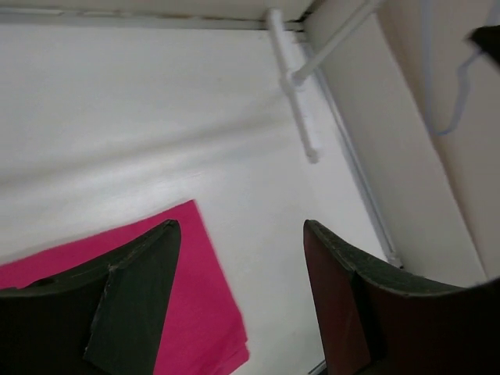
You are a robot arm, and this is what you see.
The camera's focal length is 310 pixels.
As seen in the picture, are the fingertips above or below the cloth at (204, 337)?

above

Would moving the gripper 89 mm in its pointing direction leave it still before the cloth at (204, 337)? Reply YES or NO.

NO

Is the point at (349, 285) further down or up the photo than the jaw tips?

down

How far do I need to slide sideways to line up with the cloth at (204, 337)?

left by 6.7 cm

